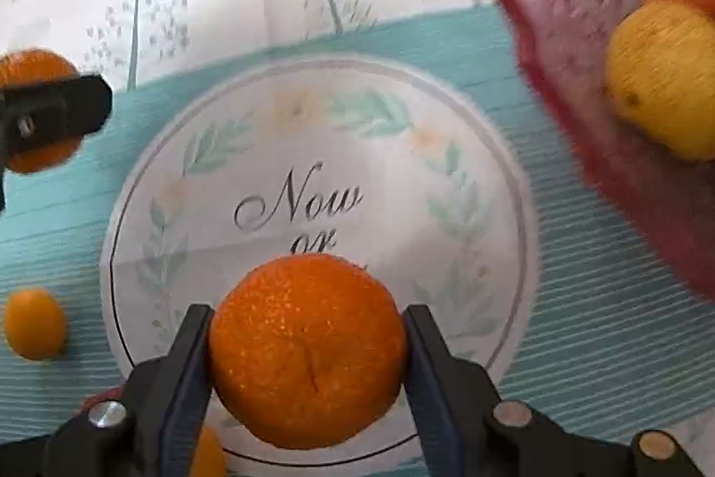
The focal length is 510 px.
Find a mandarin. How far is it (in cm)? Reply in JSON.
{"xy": [307, 341], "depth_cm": 9.9}
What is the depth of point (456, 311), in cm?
19.5
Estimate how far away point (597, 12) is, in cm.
21.1
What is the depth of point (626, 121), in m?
0.179
